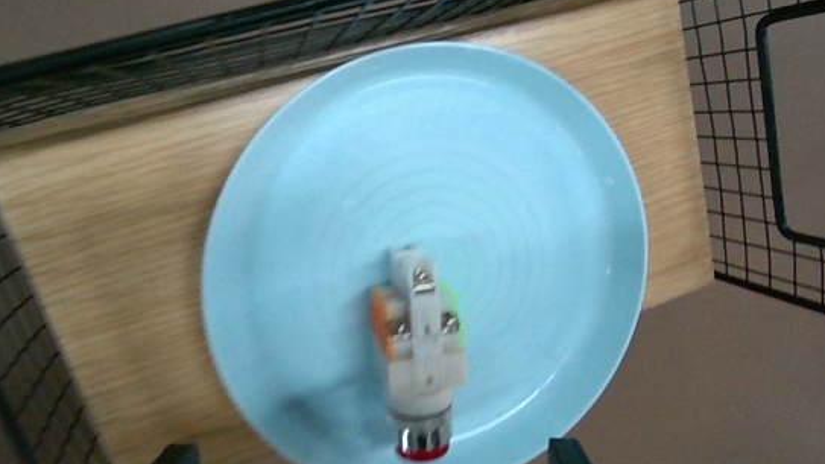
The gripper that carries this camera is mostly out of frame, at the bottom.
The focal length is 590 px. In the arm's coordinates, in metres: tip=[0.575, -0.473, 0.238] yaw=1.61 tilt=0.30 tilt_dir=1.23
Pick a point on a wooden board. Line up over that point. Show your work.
Wooden board: at (91, 254)
Where the gripper would land: (331, 341)
Offset right in the picture ≈ -0.088 m
Offset up in the picture ≈ 0.043 m
Picture right, in the arm's axes = (cos(yaw), sin(yaw)) = (cos(1.61), sin(1.61)) = (-0.039, 0.999)
Picture up, in the arm's axes = (-sin(yaw), cos(yaw)) = (-0.999, -0.039)
Move = offset right · picture right + offset up · picture up = -0.088 · (-0.039, 0.999) + 0.043 · (-0.999, -0.039) = (-0.040, -0.090) m
Goal = tip + move = (0.575, -0.473) + (-0.040, -0.090) = (0.535, -0.563) m
Distance to move = √((-0.040)² + (-0.090)²) = 0.098 m
Lined up already (within 0.02 m)? 0.098 ≥ 0.02, so no
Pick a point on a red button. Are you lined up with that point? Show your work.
Red button: at (420, 355)
Where the gripper would land: (331, 341)
Offset right in the picture ≈ 0.028 m
Offset up in the picture ≈ 0.004 m
Picture right, in the arm's axes = (cos(yaw), sin(yaw)) = (cos(1.61), sin(1.61)) = (-0.039, 0.999)
Picture up, in the arm's axes = (-sin(yaw), cos(yaw)) = (-0.999, -0.039)
Move = offset right · picture right + offset up · picture up = 0.028 · (-0.039, 0.999) + 0.004 · (-0.999, -0.039) = (-0.005, 0.028) m
Goal = tip + move = (0.575, -0.473) + (-0.005, 0.028) = (0.570, -0.445) m
Distance to move = √((-0.005)² + 0.028²) = 0.028 m
Lined up (within 0.02 m)? 0.028 ≥ 0.02, so no
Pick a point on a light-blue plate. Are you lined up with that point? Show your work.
Light-blue plate: at (426, 210)
Where the gripper would land: (331, 341)
Offset right in the picture ≈ 0.042 m
Offset up in the picture ≈ 0.052 m
Picture right, in the arm's axes = (cos(yaw), sin(yaw)) = (cos(1.61), sin(1.61)) = (-0.039, 0.999)
Picture up, in the arm's axes = (-sin(yaw), cos(yaw)) = (-0.999, -0.039)
Move = offset right · picture right + offset up · picture up = 0.042 · (-0.039, 0.999) + 0.052 · (-0.999, -0.039) = (-0.054, 0.040) m
Goal = tip + move = (0.575, -0.473) + (-0.054, 0.040) = (0.521, -0.433) m
Distance to move = √((-0.054)² + 0.040²) = 0.067 m
Lined up (within 0.02 m)? 0.067 ≥ 0.02, so no
